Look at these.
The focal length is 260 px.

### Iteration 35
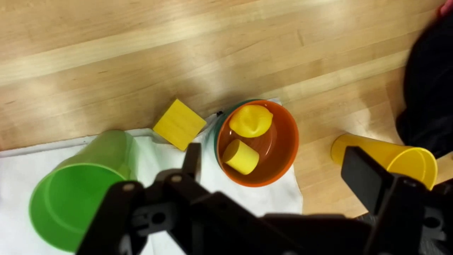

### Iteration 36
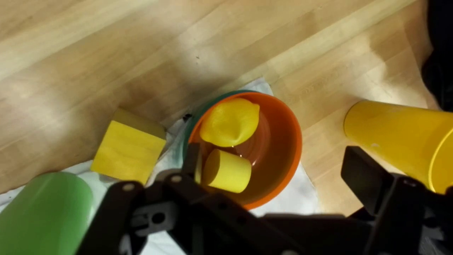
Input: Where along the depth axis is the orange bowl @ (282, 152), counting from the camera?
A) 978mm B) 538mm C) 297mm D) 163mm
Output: C)
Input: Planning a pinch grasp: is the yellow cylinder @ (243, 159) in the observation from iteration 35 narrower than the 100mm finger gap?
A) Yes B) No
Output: A)
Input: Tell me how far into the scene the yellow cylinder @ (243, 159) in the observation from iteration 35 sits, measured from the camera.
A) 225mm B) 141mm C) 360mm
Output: C)
